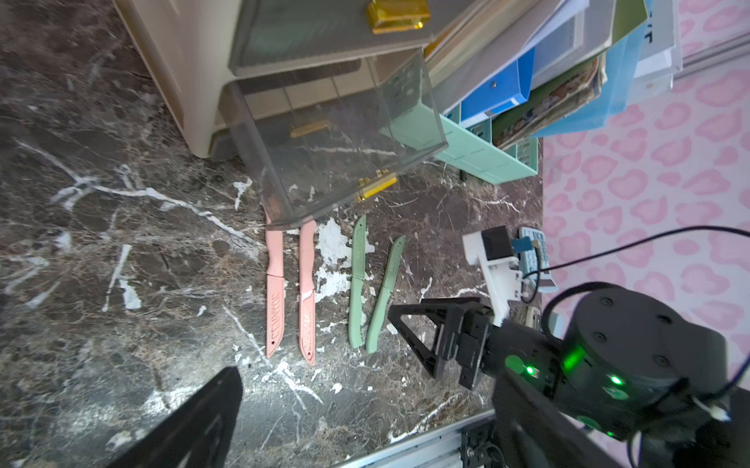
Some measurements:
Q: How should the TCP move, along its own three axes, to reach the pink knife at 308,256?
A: left 71 mm; down 83 mm; forward 216 mm
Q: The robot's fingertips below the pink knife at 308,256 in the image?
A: yes
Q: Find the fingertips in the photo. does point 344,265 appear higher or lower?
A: higher
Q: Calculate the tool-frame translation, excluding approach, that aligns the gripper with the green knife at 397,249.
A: right 48 mm; down 117 mm
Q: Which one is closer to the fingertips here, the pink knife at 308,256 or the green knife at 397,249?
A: the pink knife
